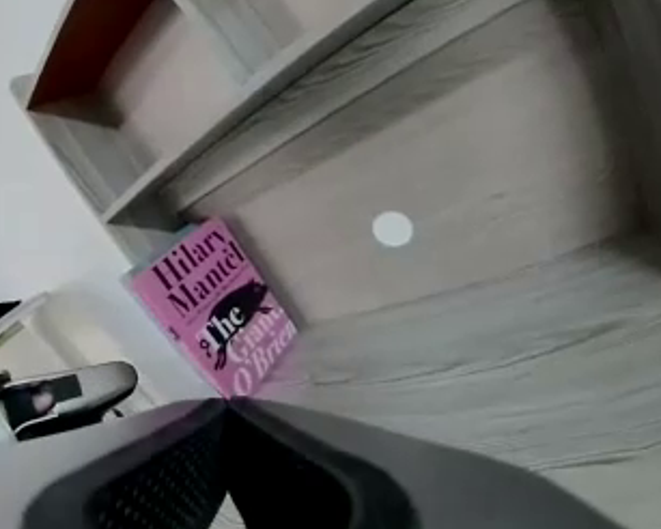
| the point at (x=330, y=99) depth estimate (metres) | 0.348 |
| farther from lens, the point at (x=489, y=401) or the point at (x=119, y=78) | point at (x=119, y=78) |
| camera range gap the point at (x=52, y=272) over the point at (x=431, y=267) (metres) | 0.350 |
